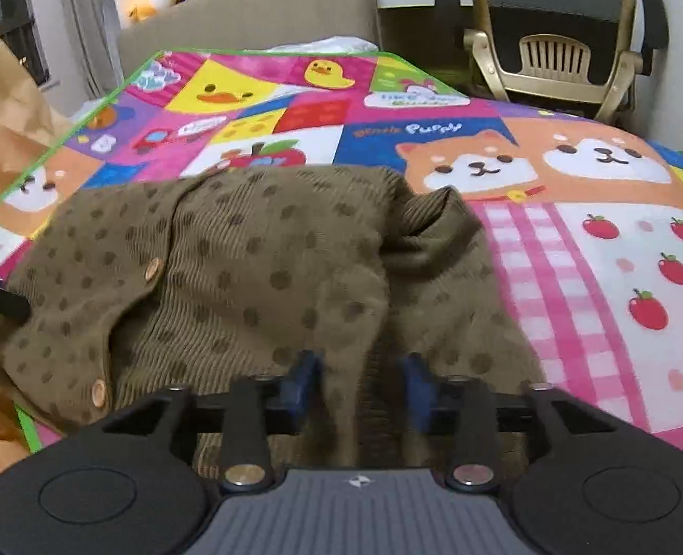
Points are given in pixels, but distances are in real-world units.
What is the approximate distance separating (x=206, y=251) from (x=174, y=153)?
1.272 ft

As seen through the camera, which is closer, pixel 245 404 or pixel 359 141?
pixel 245 404

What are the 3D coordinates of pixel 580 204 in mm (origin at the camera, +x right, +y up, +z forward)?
(189, 58, 263)

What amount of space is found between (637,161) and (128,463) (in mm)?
456

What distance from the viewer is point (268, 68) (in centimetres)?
78.3

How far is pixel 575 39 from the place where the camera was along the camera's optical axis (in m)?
0.740

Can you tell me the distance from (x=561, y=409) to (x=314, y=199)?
13.7 cm

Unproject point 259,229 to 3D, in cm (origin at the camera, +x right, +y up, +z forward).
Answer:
(-3.8, 2.2, 17.6)

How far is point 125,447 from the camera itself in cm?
5.9

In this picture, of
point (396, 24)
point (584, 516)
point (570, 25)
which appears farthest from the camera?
point (396, 24)

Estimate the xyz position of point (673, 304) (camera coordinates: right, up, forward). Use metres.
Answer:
(0.207, -0.018, 0.177)

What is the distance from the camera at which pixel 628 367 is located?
15.4 cm

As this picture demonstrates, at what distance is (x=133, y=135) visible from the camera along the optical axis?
56.0 centimetres

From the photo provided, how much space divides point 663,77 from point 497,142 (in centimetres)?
83.7

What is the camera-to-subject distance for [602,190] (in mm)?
275

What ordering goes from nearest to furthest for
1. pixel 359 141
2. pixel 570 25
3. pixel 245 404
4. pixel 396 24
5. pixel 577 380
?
pixel 245 404, pixel 577 380, pixel 359 141, pixel 570 25, pixel 396 24

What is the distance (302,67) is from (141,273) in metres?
0.792

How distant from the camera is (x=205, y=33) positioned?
4.559ft

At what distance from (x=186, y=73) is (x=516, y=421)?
0.847 meters

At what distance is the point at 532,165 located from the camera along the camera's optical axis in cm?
32.0

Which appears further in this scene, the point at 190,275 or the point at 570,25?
the point at 570,25

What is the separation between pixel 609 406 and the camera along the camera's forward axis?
141 mm

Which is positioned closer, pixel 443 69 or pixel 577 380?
pixel 577 380
